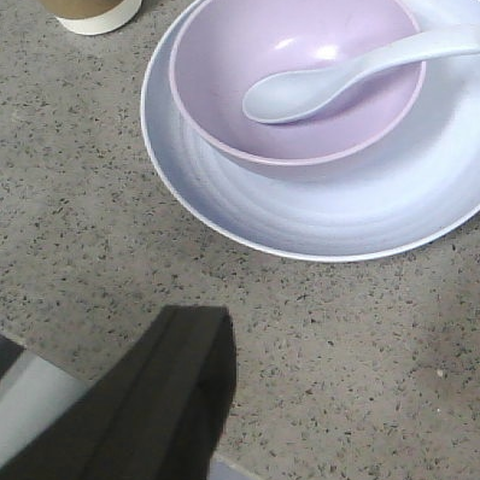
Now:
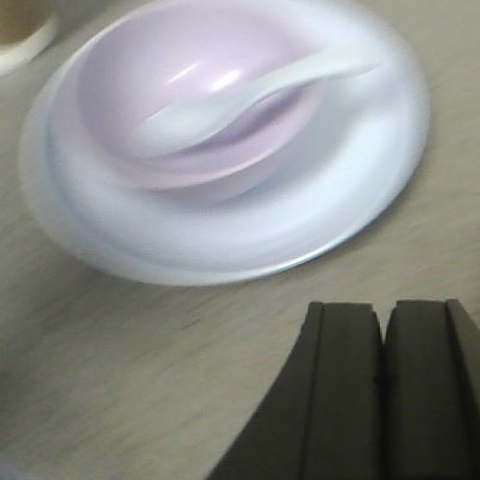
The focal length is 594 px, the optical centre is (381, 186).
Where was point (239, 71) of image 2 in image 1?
[341, 42]
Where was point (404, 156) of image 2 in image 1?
out of view
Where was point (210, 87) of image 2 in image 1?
[311, 57]
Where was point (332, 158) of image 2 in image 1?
[433, 140]
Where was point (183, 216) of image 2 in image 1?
[282, 192]
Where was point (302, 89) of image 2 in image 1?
[408, 67]
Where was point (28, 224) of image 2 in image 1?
[133, 189]
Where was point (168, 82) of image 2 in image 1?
[270, 51]
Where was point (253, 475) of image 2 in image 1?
on the gripper
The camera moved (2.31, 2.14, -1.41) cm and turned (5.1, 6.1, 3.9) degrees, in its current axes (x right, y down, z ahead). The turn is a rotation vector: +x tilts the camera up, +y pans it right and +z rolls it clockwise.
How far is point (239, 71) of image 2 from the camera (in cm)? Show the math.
Same point in image 1: (341, 42)
Lens distortion: small
With the camera's turn undone = (341, 42) rotated by (-5.1, -6.1, -3.9) degrees = (270, 101)
Disparity in x = 270 - 239 = 31 px
Pixels from centre = 270 - 381 = -111 px
Depth = (focal length · move right - pixels from centre · move ahead) / disparity = (594 · 2.31 - (-111) · (-1.41)) / 31 = (1372.14 - 156.51) / 31 = 1215.63 / 31 = 39.2 cm
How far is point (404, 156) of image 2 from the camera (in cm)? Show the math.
Same point in image 1: out of view, so can't triangulate
Estimated depth ≈ 35.8 cm
